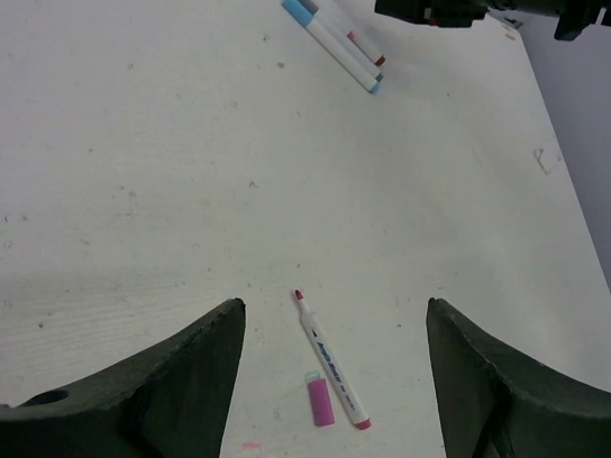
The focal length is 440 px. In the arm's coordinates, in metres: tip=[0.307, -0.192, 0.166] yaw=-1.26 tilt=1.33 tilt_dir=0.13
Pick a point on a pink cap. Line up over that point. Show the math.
Pink cap: at (320, 401)
Spot straight below the gripper: (194, 363)
Gap right in the picture ≈ 0.089 m
Gap up in the picture ≈ -0.018 m
Picture right, in the arm's axes = (cos(yaw), sin(yaw)) = (cos(-1.26), sin(-1.26)) = (0.306, -0.952)
Picture up, in the arm's axes = (-sin(yaw), cos(yaw)) = (0.952, 0.306)
Move = gap right · picture right + gap up · picture up = 0.089 · (0.306, -0.952) + (-0.018) · (0.952, 0.306) = (0.010, -0.090) m
Target = tip + move = (0.307, -0.192) + (0.010, -0.090) = (0.317, -0.282) m
Distance to move = √(0.010² + (-0.090)²) = 0.091 m
Lined up to begin with (within 0.02 m)? 0.091 ≥ 0.02, so no
